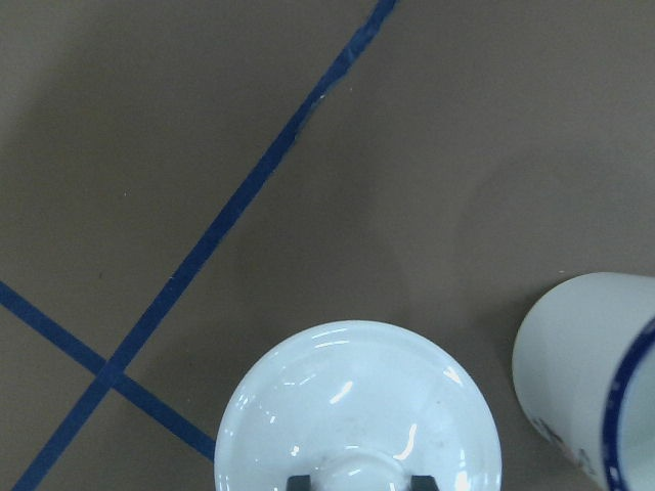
Work out how far the surface at (x=376, y=68) is from the surface at (x=30, y=167). -> Approx. 7.4 inches.
Looking at this photo, what's the depth of the surface at (x=116, y=378)? -> Approx. 9.8 inches.
what is distance between the surface at (x=123, y=154) and the surface at (x=161, y=281) -> Approx. 2.7 inches.
Please tell me the depth of the surface at (x=161, y=281) as seen from the camera. -> Approx. 9.8 inches.
